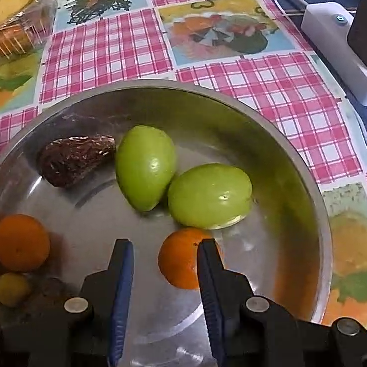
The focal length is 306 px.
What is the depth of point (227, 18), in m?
0.29
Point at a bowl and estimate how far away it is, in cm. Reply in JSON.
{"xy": [292, 176], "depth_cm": 17.7}
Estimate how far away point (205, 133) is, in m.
0.22
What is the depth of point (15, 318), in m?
0.17
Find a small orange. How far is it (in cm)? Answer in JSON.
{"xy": [182, 258], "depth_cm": 16.3}
